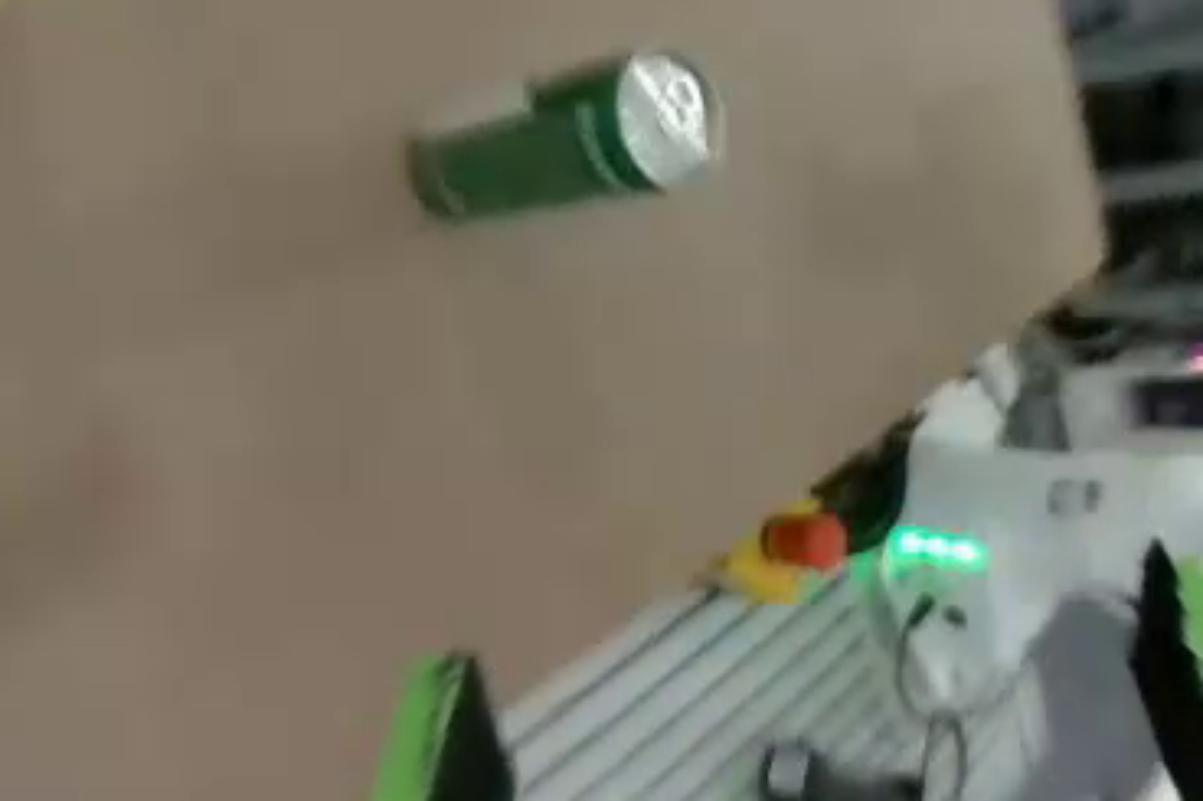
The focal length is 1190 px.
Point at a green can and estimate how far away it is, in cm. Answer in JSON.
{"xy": [632, 125], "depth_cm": 39.4}
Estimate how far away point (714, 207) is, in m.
0.617
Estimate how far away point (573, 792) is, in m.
0.692
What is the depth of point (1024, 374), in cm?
283.9
